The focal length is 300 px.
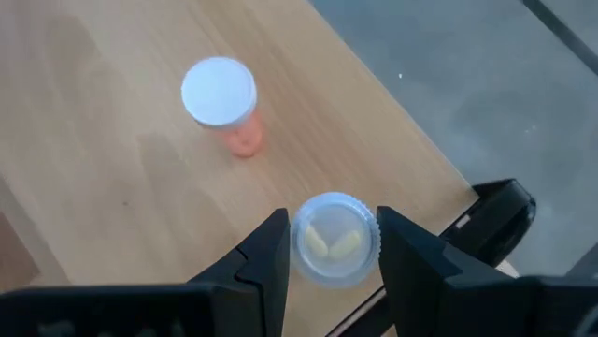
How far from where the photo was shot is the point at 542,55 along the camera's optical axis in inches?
51.76

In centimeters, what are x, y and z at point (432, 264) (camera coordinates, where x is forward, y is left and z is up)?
(6.5, -2.8, -2.1)

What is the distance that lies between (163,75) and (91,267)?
109 mm

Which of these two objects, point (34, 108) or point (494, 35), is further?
point (494, 35)

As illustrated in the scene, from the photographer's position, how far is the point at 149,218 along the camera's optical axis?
0.523 feet

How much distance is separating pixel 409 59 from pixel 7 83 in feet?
4.40

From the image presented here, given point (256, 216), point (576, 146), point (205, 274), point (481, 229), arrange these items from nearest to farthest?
point (205, 274) → point (481, 229) → point (256, 216) → point (576, 146)

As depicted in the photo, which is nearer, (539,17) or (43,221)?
(43,221)

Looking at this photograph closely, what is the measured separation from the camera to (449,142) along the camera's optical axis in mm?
1233

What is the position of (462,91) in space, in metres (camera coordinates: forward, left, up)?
(1.268, -0.665, 0.326)

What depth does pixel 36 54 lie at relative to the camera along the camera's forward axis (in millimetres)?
169

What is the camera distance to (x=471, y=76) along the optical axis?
4.204 feet

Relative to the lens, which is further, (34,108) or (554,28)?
(554,28)

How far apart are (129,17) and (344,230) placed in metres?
0.17

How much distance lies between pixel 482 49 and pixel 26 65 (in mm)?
1539

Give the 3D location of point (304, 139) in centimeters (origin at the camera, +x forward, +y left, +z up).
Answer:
(17.1, 0.0, 1.7)

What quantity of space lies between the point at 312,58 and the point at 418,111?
3.867 ft

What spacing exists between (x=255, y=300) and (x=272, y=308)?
0.70 inches

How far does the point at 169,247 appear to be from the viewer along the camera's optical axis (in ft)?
0.52

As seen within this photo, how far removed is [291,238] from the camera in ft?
0.37

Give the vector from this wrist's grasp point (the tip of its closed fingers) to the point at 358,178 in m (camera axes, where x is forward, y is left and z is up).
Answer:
(0.060, -0.020, 0.013)

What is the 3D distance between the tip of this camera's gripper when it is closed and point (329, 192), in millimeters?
56

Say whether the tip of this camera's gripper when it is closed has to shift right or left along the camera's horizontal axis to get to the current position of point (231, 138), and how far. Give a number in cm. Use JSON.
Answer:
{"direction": "left", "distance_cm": 4.3}

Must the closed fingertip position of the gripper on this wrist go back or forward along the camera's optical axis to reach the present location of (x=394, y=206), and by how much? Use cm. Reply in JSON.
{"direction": "forward", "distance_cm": 5.9}

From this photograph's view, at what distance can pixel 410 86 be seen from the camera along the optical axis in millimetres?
1265

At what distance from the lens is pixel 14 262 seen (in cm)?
28.7

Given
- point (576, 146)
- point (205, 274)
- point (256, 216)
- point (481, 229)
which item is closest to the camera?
point (205, 274)
